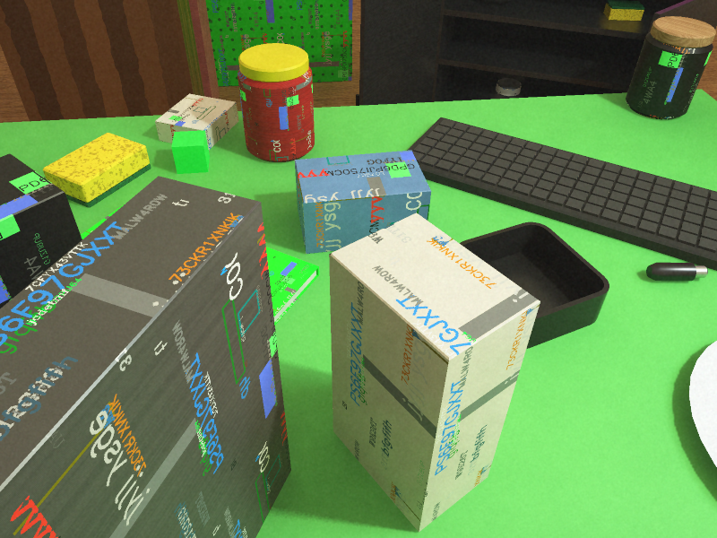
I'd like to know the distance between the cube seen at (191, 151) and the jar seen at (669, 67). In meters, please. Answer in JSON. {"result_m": 0.614}
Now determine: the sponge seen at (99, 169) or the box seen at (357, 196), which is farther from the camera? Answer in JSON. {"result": "sponge"}
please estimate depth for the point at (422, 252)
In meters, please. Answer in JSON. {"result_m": 0.336}
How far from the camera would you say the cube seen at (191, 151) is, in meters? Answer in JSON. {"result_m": 0.694}
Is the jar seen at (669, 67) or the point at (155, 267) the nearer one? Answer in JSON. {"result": "point at (155, 267)"}
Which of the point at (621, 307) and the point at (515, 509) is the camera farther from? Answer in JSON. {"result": "point at (621, 307)"}
